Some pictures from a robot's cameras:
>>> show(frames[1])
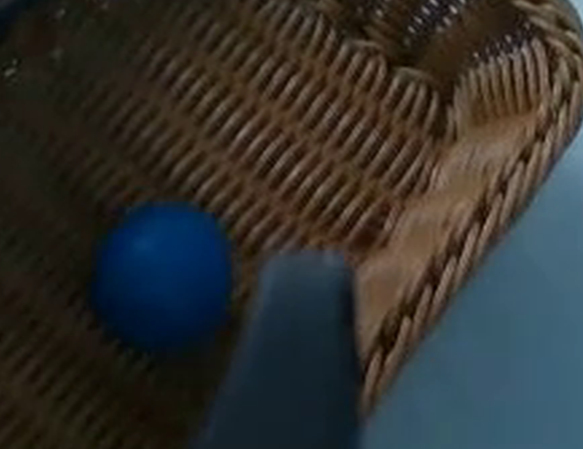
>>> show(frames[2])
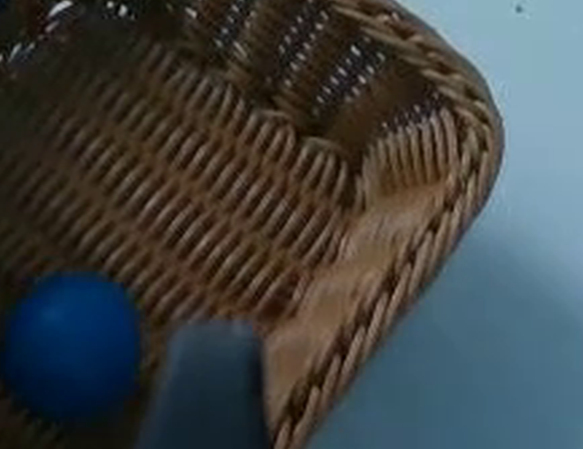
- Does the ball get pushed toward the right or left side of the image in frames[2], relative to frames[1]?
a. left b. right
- a. left
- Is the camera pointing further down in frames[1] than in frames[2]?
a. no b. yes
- b. yes
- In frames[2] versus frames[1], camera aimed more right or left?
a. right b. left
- a. right
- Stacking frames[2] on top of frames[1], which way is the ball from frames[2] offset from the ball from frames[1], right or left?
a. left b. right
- a. left
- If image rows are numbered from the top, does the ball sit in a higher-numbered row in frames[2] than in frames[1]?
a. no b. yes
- b. yes
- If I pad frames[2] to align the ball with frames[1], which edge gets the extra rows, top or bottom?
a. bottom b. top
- a. bottom
